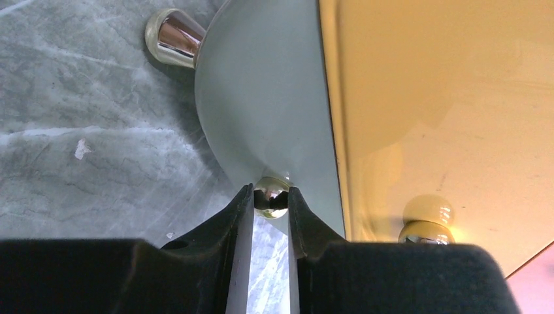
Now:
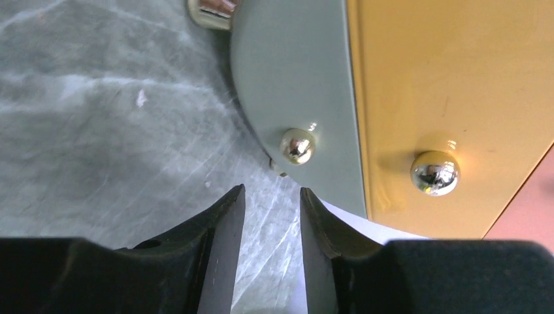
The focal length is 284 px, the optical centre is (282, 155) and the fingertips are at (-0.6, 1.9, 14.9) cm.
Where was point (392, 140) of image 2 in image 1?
[379, 205]
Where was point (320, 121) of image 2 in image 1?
[298, 173]
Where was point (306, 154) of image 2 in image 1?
[282, 210]
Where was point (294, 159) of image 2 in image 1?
[267, 213]
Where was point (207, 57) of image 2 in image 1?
[171, 94]
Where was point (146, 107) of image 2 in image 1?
[87, 159]
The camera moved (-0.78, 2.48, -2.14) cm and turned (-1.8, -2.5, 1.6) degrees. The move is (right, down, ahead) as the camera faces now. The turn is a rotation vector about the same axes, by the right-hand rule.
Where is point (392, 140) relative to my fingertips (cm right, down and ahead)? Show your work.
Same point in image 1: (379, 205)
Lens distortion: small
Without the rotation = (379, 205) rotated by (1.8, 2.5, -1.6) degrees = (394, 194)
Parallax in y = 194 - 140 = 54 px
Pixels from centre = 194 - 155 = 39 px
Depth = (focal length * move down - pixels from centre * move ahead) / parallax = (284 * 2.48 - 39 * (-2.14)) / 54 = (704.32 - (-83.46)) / 54 = 787.78 / 54 = 14.6 cm
Right of the camera = (x - centre x) * depth / focal length = (392 - 282) * 14.6 / 284 = 5.7 cm
Down from the camera = (y - centre y) * depth / focal length = (140 - 155) * 14.6 / 284 = -0.8 cm
Offset = (right, down, depth) - fingertips = (5.7, -0.8, 14.6) - (-0.6, 1.9, 14.9) = (6.3, -2.7, -0.3) cm
Would closing now pinch that exact spot? no
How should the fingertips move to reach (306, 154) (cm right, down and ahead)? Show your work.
Same point in image 1: (282, 210)
Lens distortion: small
Without the rotation = (282, 210) rotated by (1.8, 2.5, -1.6) degrees = (296, 201)
Parallax in y = 201 - 154 = 47 px
Pixels from centre = 201 - 155 = 46 px
Depth = (focal length * move down - pixels from centre * move ahead) / parallax = (284 * 2.48 - 46 * (-2.14)) / 47 = (704.32 - (-98.44)) / 47 = 802.76 / 47 = 17.1 cm
Right of the camera = (x - centre x) * depth / focal length = (306 - 282) * 17.1 / 284 = 1.4 cm
Down from the camera = (y - centre y) * depth / focal length = (154 - 155) * 17.1 / 284 = -0.1 cm
Offset = (right, down, depth) - fingertips = (1.4, -0.1, 17.1) - (-0.6, 1.9, 14.9) = (2.0, -2.0, 2.2) cm
Would closing now pinch that exact spot? no
